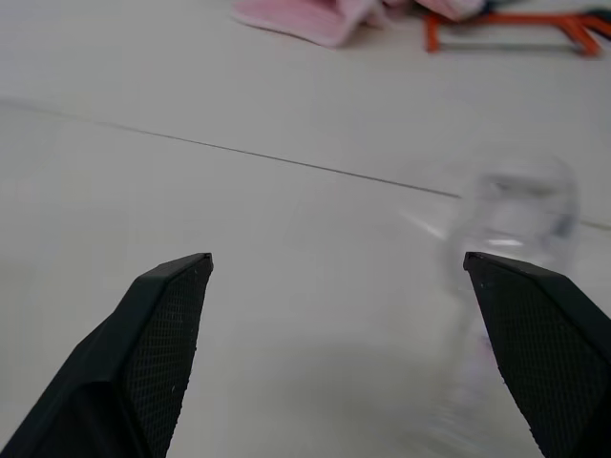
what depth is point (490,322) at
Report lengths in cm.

9.2

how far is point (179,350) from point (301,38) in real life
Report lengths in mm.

434

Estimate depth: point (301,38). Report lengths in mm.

433

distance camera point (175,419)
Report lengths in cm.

7.6

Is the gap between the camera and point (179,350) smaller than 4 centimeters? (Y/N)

N.

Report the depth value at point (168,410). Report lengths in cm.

7.2

